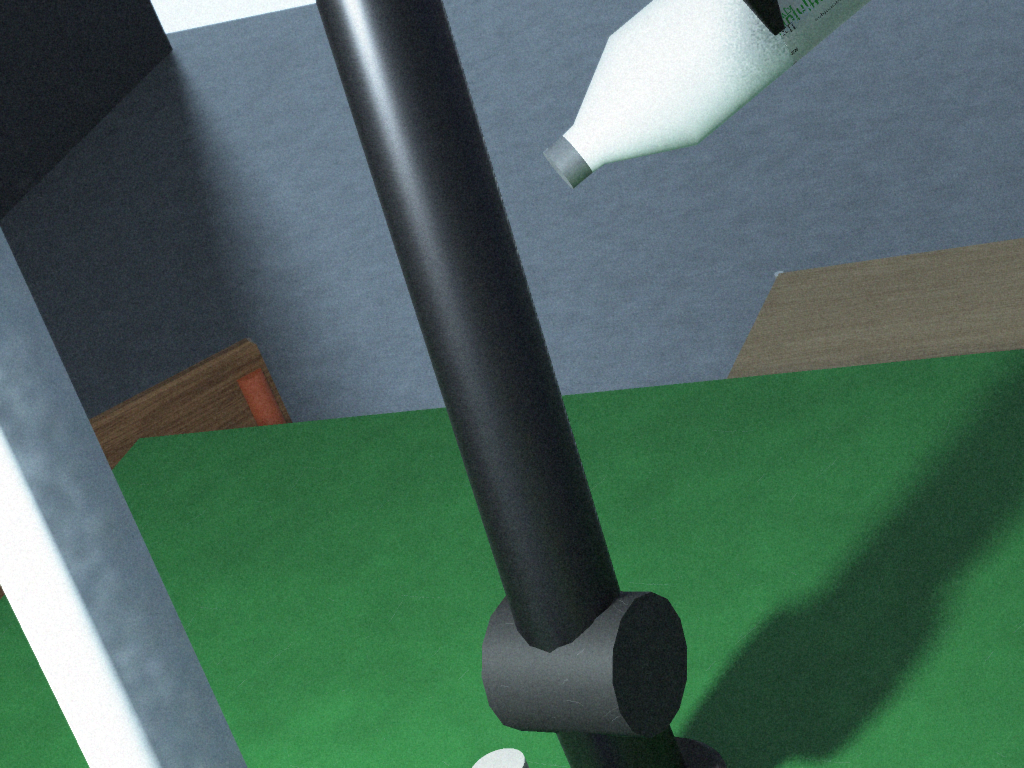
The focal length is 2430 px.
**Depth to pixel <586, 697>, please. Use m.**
Pixel <586, 697> lies at roughly 1.31 m from the camera.

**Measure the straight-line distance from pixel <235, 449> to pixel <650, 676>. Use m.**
The distance of pixel <235, 449> from pixel <650, 676> is about 0.79 m.

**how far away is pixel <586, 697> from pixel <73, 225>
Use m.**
The 3D distance between pixel <73, 225> and pixel <586, 697> comes to 4.44 m.

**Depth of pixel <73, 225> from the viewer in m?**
The distance between the lens and pixel <73, 225> is 5.60 m.

